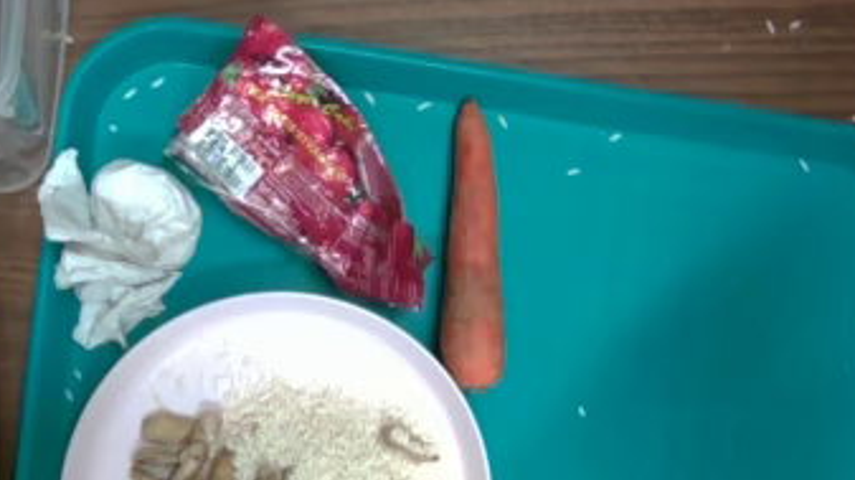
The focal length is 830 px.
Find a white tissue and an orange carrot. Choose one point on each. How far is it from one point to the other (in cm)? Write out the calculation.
White tissue: at (125, 224), depth ~ 33.2 cm
Orange carrot: at (473, 293), depth ~ 35.6 cm
Offset in the image plane ~ 14.7 cm
Depth offset = 35.6 - 33.2 = 2.4 cm
Total distance = sqrt(offset in the image plane**2 + depth offset**2) = sqrt(14.7**2 + 2.4**2) = 14.9 cm
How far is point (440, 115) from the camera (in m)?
0.378
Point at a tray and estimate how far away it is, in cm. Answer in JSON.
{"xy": [716, 229], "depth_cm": 39.4}
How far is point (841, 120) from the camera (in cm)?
40.3
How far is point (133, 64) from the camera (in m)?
0.359
